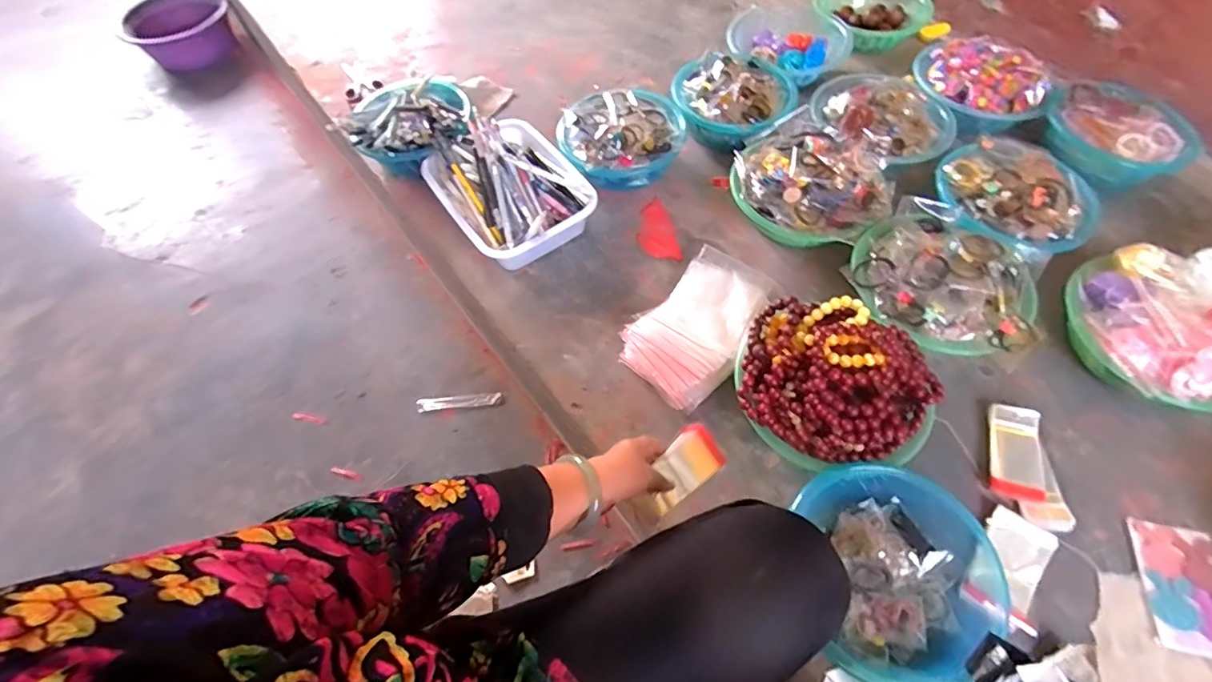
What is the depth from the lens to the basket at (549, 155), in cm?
90.1
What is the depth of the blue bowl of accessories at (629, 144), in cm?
96.3
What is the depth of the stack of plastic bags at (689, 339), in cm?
77.9
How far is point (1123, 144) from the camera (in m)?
0.890
